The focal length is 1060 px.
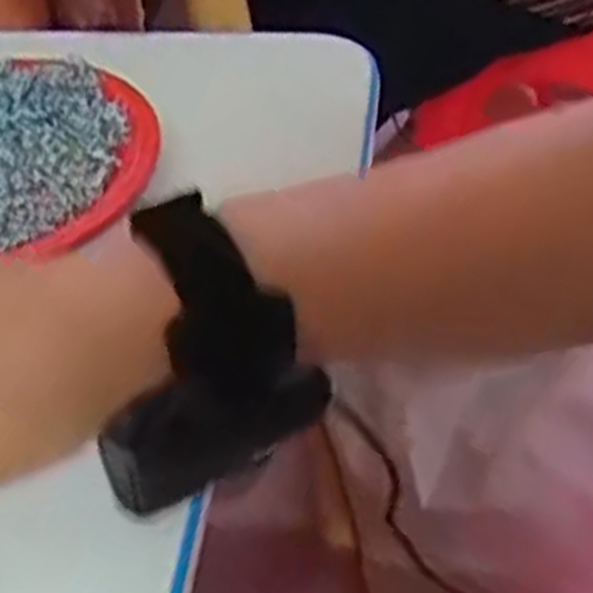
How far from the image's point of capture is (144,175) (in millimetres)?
467

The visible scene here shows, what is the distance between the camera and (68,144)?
1.598 ft

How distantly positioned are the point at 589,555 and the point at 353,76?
36.4cm

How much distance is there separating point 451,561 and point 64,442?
0.49m

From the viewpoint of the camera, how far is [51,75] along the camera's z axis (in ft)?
1.69

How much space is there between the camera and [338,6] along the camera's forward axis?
3.434 ft

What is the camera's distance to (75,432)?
11.25 inches

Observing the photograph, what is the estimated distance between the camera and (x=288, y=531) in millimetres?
941

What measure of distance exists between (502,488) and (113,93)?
36.8cm

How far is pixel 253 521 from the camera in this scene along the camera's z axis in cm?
94.4

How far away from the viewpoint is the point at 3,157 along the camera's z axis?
0.48 meters

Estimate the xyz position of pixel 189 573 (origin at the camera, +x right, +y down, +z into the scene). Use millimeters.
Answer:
(-32, 83, 325)

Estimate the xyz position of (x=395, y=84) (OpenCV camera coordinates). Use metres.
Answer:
(0.105, -0.224, 1.108)

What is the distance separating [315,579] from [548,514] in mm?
316

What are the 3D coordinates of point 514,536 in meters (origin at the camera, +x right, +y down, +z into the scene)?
(0.144, 0.157, 0.701)

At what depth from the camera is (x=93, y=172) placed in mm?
472
